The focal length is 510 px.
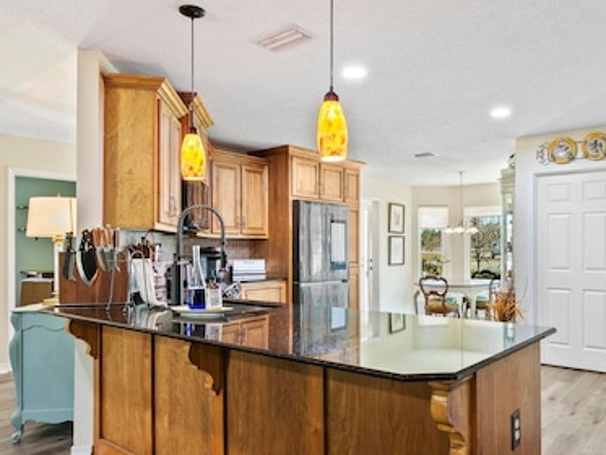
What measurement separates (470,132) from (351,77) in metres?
1.94

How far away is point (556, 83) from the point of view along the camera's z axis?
3527mm

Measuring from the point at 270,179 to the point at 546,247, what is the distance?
3013mm

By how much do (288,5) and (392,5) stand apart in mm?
503

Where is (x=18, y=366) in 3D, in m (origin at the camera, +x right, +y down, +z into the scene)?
(-1.74, 0.87, 3.34)

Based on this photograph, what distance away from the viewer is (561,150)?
4.79 m

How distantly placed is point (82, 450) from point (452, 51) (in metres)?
3.14

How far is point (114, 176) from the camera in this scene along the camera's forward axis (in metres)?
3.25

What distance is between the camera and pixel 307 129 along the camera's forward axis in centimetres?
491

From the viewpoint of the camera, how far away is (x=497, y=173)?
741 centimetres

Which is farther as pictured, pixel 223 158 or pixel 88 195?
pixel 223 158

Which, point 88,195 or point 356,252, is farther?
point 356,252

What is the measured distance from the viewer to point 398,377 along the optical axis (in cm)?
120

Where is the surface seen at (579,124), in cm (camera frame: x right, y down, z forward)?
(252, -94, 450)

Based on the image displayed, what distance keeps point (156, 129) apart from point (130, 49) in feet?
1.53

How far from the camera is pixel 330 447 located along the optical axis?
5.66 ft

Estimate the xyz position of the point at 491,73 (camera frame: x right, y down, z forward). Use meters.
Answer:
(1.27, -1.03, 3.39)

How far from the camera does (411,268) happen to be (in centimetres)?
869

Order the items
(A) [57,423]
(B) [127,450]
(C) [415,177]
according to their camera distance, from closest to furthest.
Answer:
(B) [127,450], (A) [57,423], (C) [415,177]

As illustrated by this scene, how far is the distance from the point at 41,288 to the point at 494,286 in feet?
17.9

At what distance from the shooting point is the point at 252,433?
200 centimetres

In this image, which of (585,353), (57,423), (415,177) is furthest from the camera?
(415,177)
